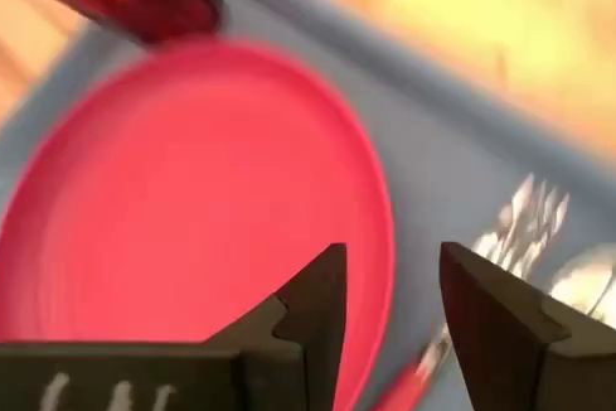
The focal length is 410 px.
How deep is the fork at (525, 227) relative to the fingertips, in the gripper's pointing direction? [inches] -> 3 inches forward.
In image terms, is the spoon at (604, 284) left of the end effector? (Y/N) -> N.
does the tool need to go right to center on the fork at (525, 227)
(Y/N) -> Y.
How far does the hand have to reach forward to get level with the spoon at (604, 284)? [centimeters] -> Around 5 centimeters to go.
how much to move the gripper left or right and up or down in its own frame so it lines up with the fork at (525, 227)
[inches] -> Go 3 inches right and 1 inch down.
